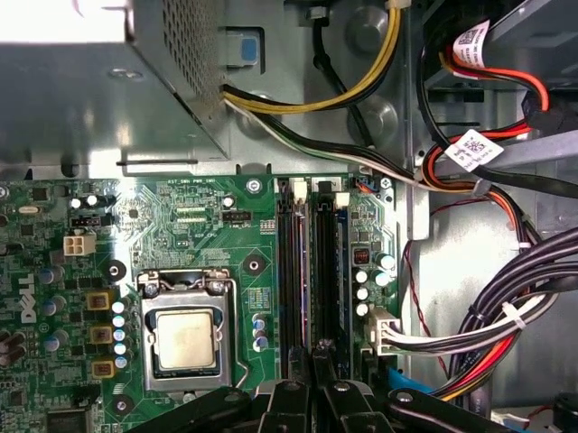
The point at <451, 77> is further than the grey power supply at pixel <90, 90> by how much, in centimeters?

10.9 cm.

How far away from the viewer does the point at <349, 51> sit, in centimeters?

It's roughly 20.6 cm from the lens.

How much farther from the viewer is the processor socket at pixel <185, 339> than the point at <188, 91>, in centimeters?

Around 9.9 cm deeper.

